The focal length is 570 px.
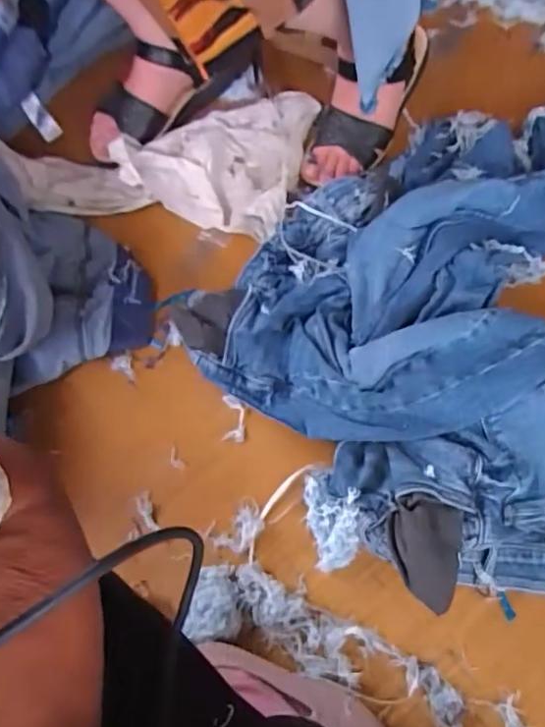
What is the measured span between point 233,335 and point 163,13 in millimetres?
301

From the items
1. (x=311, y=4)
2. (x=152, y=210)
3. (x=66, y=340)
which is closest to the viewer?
(x=311, y=4)

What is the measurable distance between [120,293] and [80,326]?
0.214ft

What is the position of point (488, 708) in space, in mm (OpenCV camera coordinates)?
(209, 334, 501)

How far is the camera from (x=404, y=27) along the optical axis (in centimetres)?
64.1

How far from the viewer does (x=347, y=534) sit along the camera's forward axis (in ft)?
1.832

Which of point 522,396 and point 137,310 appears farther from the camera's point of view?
point 137,310

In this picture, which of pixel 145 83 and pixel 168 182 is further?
pixel 145 83

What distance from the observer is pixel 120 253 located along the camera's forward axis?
0.784 meters

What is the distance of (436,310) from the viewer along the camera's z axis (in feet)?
1.911

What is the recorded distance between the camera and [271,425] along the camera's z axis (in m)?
0.661

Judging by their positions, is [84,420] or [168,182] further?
[168,182]

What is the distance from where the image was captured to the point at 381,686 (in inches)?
20.35

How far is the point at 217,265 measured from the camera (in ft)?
2.701

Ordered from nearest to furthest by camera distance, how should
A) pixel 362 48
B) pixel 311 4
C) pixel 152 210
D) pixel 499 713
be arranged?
pixel 499 713 → pixel 311 4 → pixel 362 48 → pixel 152 210

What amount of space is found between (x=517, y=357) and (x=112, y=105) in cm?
68.3

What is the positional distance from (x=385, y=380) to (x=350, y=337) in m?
0.106

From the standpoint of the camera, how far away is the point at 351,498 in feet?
1.799

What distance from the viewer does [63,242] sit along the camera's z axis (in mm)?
824

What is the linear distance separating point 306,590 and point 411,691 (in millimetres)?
139

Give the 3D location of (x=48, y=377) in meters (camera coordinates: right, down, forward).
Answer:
(-0.269, 0.023, 0.722)

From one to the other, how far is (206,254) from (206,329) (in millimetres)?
207

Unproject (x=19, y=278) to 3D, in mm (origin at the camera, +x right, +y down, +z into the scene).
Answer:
(-267, -85, 650)
